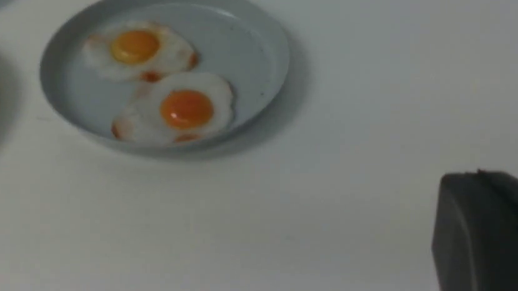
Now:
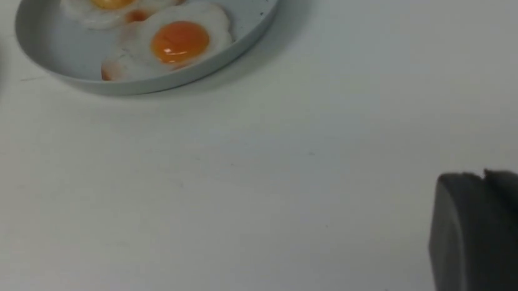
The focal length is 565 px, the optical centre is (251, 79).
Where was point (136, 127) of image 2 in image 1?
[137, 186]
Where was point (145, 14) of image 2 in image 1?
[158, 75]
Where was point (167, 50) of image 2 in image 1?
[174, 115]
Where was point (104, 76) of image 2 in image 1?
[114, 131]
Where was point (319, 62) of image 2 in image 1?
[307, 152]
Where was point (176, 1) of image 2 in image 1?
[187, 67]
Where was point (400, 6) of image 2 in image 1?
[385, 110]
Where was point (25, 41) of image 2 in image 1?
[47, 84]
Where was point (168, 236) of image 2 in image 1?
out of view
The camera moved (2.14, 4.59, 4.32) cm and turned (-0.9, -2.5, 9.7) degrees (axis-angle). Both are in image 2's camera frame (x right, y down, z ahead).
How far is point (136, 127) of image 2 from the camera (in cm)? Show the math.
Match in image 1: (137, 186)
Lens distortion: small
With the camera's turn undone = (137, 186) rotated by (0.9, 2.5, -9.7) degrees = (181, 192)
Parallax in y = 192 - 127 = 65 px
Pixels from centre = 192 - 79 = 113 px
Depth = (focal length * move down - pixels from centre * move ahead) / parallax = (565 * 4.59 - 113 * 4.32) / 65 = (2593.35 - 488.16) / 65 = 2105.19 / 65 = 32.4 cm
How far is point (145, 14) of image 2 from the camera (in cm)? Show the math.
Match in image 1: (158, 75)
Lens distortion: small
With the camera's turn undone = (158, 75) rotated by (0.9, 2.5, -9.7) degrees = (183, 80)
Parallax in y = 80 - 14 = 66 px
Pixels from centre = 80 - 79 = 1 px
Depth = (focal length * move down - pixels from centre * move ahead) / parallax = (565 * 4.59 - 1 * 4.32) / 66 = (2593.35 - 4.32) / 66 = 2589.03 / 66 = 39.2 cm
